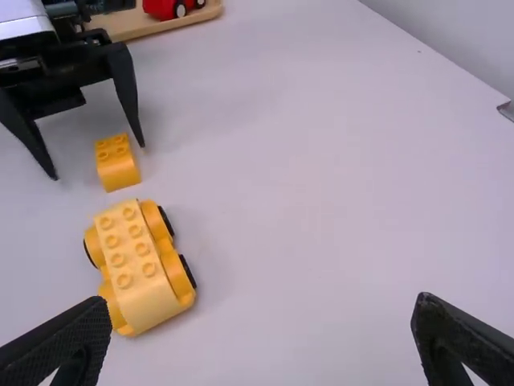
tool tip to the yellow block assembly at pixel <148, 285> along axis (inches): 3.2
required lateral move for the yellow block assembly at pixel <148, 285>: left
